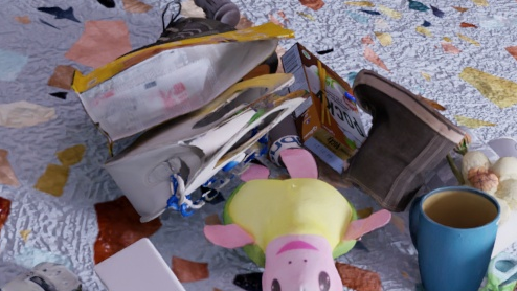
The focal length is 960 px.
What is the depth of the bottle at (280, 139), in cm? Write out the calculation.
Endpoints: (294, 114), (264, 164)
Real span ≈ 6.9 cm
Span in the image = sqrt((294 - 264)^2 + (164 - 114)^2) = 58 px
Distance = focal length * real span / span in the image = 960 * 6.9 / 58 = 114.2 cm
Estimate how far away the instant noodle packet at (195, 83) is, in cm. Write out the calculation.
Endpoints: (85, 111), (293, 35)
Real span ≈ 23.1 cm
Span in the image = sqrt((293 - 85)^2 + (111 - 35)^2) = 221 px
Distance = focal length * real span / span in the image = 960 * 23.1 / 221 = 100.3 cm
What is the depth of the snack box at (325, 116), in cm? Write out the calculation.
Endpoints: (281, 60), (368, 134)
Real span ≈ 14.1 cm
Span in the image = sqrt((368 - 281)^2 + (134 - 60)^2) = 114 px
Distance = focal length * real span / span in the image = 960 * 14.1 / 114 = 118.7 cm
